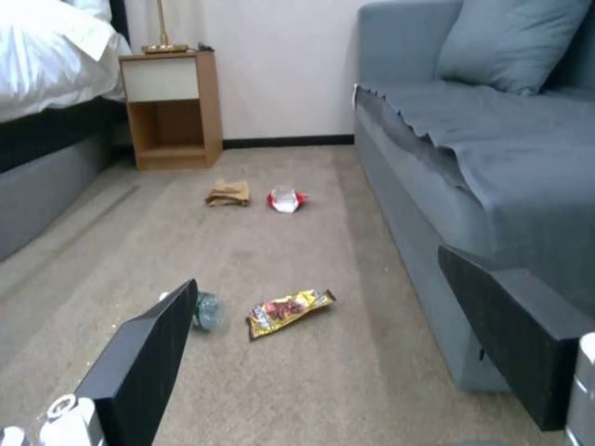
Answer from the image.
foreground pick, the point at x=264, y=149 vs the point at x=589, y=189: the point at x=589, y=189
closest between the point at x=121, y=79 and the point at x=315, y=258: the point at x=315, y=258
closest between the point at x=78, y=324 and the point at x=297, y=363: the point at x=297, y=363
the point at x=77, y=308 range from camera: 745 millimetres
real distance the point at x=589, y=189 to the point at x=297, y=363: 488 millimetres
